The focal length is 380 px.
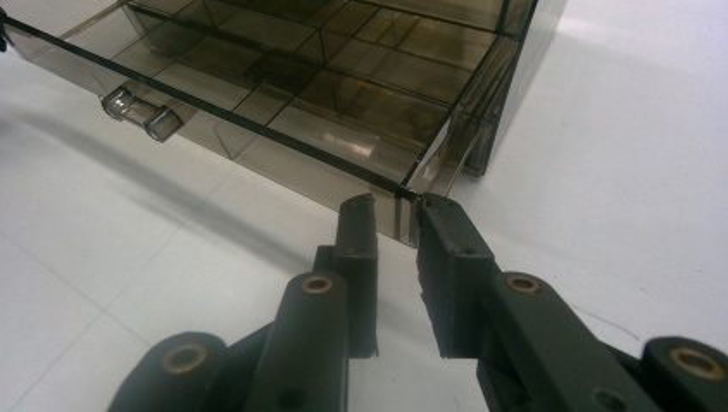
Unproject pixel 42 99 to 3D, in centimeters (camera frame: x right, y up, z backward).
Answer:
(-20.6, 6.8, -23.7)

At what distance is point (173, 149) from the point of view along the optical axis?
20.4 centimetres

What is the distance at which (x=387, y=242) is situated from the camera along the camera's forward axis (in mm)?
164

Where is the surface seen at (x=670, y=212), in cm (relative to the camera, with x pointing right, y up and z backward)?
(13.2, -0.3, -16.0)

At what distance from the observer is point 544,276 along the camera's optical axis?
0.150 m

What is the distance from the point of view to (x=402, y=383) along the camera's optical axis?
133mm

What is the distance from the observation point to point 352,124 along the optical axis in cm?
19.7

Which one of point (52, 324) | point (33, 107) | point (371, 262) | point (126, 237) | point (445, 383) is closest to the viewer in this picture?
point (371, 262)

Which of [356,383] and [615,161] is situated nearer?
[356,383]

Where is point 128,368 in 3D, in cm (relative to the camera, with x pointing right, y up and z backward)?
(-9.1, -6.2, -14.3)

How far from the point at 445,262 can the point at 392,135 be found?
12.5cm

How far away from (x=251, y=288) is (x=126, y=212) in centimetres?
8.0

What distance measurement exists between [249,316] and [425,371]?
0.235 feet

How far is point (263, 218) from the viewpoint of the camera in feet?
0.576

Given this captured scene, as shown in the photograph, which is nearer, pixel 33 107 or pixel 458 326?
pixel 458 326

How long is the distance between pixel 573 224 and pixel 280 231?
0.129 m

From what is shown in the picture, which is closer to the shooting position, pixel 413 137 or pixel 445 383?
pixel 445 383

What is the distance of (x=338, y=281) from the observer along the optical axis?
0.070 meters

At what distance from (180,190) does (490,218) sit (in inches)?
5.94

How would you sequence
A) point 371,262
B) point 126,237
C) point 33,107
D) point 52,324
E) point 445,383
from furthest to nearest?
point 33,107, point 126,237, point 52,324, point 445,383, point 371,262

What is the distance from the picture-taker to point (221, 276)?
16.1cm

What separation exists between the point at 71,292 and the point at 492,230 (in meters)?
0.185

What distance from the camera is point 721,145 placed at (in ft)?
0.579
